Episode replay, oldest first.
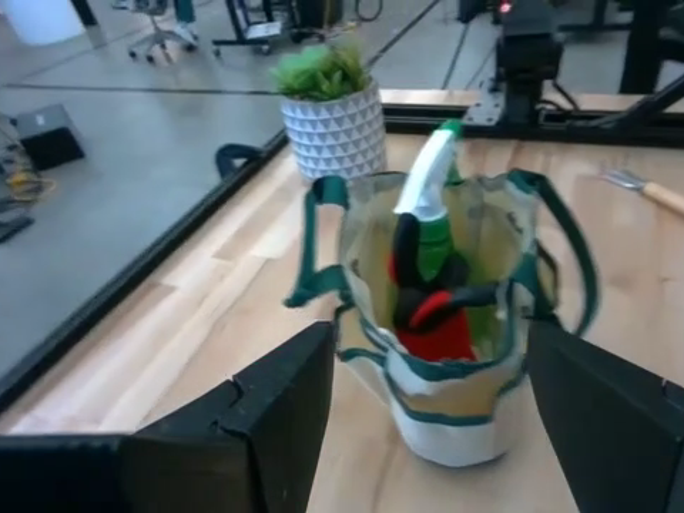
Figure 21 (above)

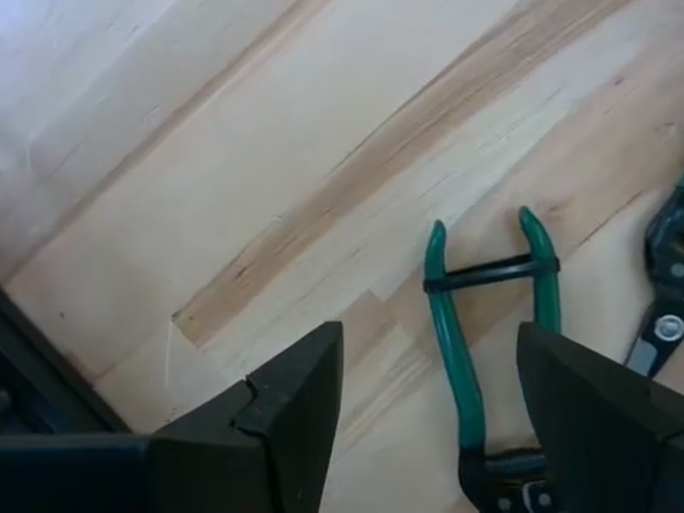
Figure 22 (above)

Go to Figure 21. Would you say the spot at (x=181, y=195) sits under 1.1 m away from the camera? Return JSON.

{"value": false}

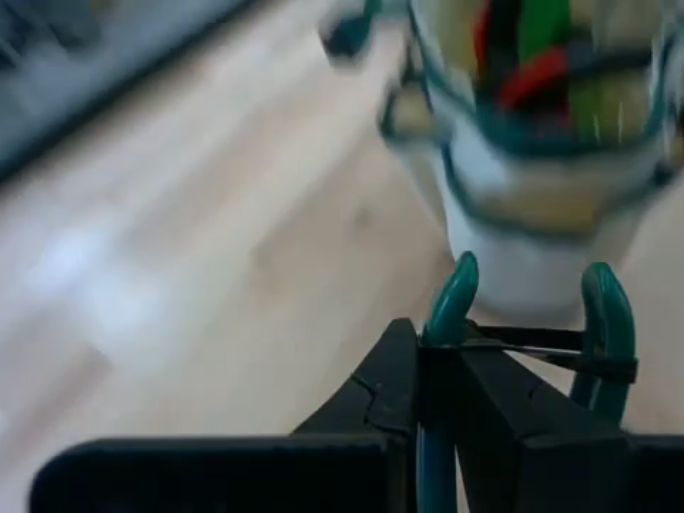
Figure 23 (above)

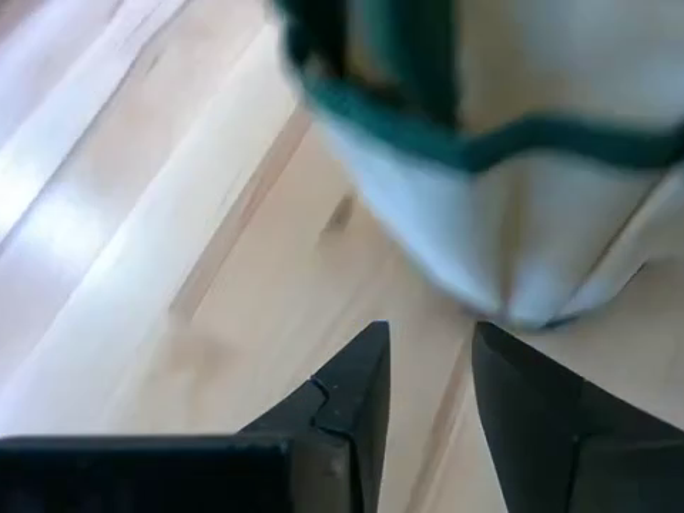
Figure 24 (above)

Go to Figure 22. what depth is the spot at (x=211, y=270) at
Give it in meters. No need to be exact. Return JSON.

{"value_m": 0.2}

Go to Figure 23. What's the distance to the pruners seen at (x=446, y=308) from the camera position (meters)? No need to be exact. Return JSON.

{"value_m": 0.1}

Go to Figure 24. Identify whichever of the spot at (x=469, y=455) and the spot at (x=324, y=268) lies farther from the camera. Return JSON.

{"value": "spot at (x=324, y=268)"}

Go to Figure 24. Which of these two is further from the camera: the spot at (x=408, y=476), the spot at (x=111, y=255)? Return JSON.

{"value": "spot at (x=111, y=255)"}

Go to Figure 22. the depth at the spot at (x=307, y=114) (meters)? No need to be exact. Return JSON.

{"value_m": 0.2}

